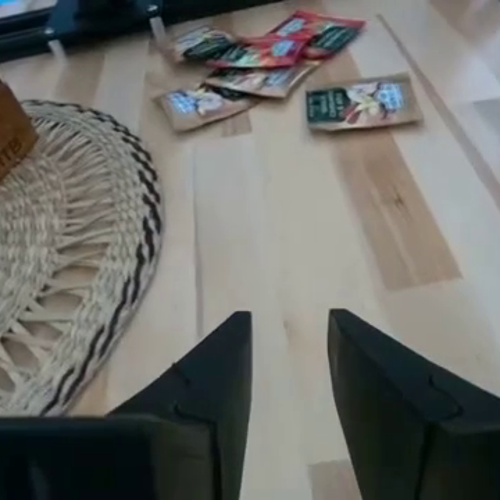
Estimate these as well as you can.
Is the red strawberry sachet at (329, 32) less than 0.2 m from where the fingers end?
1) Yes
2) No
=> 2) No
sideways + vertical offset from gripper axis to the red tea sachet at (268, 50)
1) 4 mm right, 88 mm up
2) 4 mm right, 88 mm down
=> 1) 4 mm right, 88 mm up
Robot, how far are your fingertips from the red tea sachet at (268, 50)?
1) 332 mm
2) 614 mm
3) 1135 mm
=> 1) 332 mm
